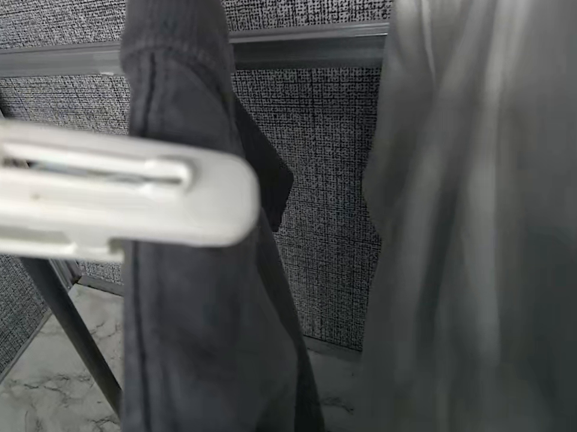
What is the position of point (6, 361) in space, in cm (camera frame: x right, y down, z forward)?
(-56.6, 27.9, 72.7)

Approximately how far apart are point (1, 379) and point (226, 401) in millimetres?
839

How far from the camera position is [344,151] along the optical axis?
50.2cm

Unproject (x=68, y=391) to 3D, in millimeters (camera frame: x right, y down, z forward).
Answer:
(-379, 283, 650)

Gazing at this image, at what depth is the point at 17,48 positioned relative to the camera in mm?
511

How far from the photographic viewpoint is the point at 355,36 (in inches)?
15.56

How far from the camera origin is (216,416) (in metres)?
0.067

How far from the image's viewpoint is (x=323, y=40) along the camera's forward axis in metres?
0.403

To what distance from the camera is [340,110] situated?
18.41 inches

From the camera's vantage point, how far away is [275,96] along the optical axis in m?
0.474

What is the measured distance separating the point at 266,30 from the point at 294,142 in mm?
137

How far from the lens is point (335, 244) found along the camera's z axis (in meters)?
0.602

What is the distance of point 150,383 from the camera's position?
6.1 cm

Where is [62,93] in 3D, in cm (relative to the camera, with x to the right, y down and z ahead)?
(-35.7, -18.1, 55.9)
